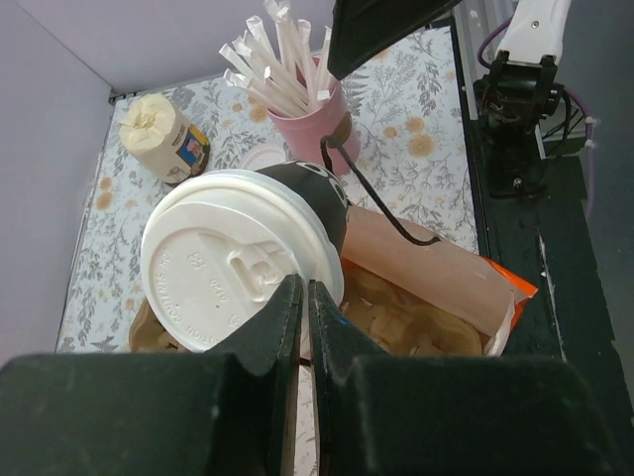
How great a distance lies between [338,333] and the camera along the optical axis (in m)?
0.090

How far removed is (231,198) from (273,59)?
1.351ft

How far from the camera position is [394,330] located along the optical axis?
457 mm

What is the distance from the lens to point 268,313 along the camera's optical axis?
0.103 meters

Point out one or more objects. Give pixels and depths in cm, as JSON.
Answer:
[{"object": "round white lid", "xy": [227, 263], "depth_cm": 15.1}]

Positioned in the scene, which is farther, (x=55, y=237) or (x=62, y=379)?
(x=55, y=237)

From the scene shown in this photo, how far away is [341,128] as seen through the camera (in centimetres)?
53.7

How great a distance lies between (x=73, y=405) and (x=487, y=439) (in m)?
0.032

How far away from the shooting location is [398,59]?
0.663 metres

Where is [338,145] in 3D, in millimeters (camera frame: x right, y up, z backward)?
(41, 134, -543)

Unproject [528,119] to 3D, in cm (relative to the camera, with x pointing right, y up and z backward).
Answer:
(25.9, 14.4, -45.4)

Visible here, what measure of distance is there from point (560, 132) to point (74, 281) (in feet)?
2.752

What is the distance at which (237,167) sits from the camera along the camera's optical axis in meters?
0.691

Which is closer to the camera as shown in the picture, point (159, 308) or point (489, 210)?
point (159, 308)

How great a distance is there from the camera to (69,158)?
767mm

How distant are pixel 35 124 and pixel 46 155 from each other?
2.21 inches

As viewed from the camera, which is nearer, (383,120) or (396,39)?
(396,39)

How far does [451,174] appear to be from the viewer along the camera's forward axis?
22.22 inches
